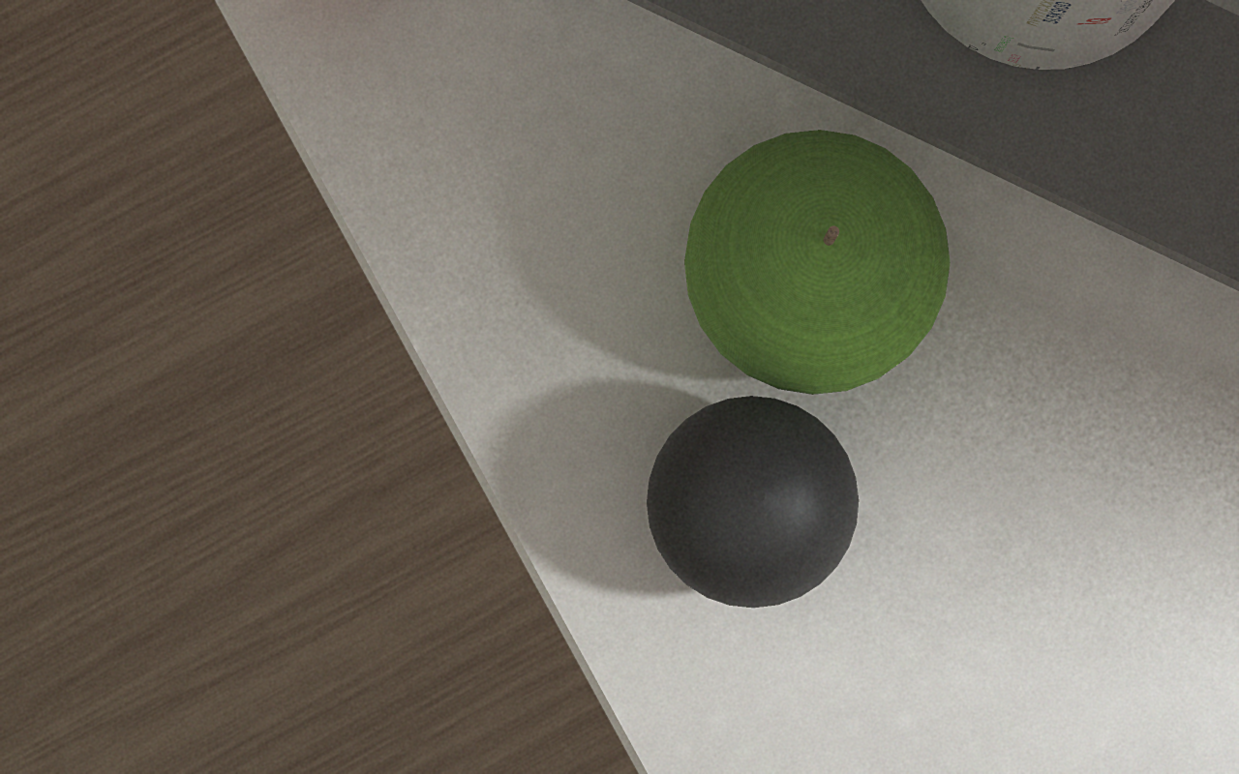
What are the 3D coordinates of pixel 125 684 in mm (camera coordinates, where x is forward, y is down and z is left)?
(1249, 184, 305)

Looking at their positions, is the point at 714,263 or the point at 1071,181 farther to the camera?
the point at 1071,181

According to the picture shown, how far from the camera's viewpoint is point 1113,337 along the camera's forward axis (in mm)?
508

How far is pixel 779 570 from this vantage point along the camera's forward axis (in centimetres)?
45.9

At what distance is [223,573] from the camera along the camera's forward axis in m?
1.257

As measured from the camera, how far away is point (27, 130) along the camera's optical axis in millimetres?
1288

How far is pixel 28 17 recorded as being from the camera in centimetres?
129.6

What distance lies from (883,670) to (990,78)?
150 millimetres

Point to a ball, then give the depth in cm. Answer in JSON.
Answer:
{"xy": [752, 501], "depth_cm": 45.3}

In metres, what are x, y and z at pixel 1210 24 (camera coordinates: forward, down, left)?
(0.509, -0.091, -0.149)

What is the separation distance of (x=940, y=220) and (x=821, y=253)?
36 millimetres

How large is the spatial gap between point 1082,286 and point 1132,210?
0.074 feet

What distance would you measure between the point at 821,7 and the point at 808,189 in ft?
0.246

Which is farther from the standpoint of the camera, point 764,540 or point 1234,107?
point 1234,107

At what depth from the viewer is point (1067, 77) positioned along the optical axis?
508mm

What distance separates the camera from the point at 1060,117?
50.6 cm

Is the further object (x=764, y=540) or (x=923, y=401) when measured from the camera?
(x=923, y=401)

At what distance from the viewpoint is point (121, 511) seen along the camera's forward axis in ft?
4.137
